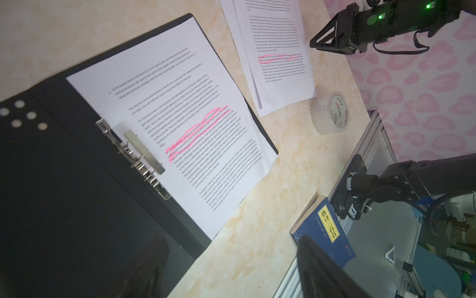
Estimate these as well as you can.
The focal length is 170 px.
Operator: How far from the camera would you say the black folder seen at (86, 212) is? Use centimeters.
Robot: 21.2 cm.
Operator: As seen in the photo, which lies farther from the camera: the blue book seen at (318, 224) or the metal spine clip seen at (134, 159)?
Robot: The blue book is further.
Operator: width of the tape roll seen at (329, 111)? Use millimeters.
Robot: 105 mm or so.
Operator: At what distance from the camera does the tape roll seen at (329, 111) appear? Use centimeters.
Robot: I'd estimate 40.6 cm.
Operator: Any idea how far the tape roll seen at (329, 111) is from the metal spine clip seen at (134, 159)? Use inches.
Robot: The distance is about 16.7 in.
